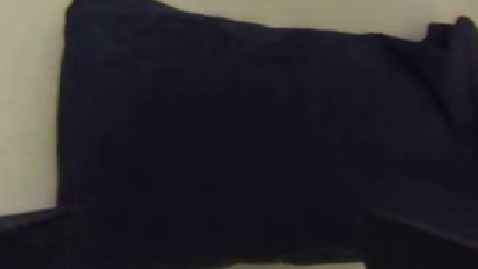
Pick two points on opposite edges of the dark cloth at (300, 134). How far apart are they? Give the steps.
True size: about 13.5 cm
Edges: (300, 30), (300, 262)
Apparent size = 262 - 30 = 232 px
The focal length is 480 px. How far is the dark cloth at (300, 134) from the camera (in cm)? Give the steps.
Depth = focal length * true size / apparent size = 480 * 13.5 / 232 = 27.9 cm
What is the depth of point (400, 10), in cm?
40.0
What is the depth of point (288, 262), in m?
0.252
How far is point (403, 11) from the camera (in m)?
0.401
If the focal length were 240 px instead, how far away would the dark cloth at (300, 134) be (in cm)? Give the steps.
Depth = focal length * true size / apparent size = 240 * 13.5 / 232 = 14.0 cm
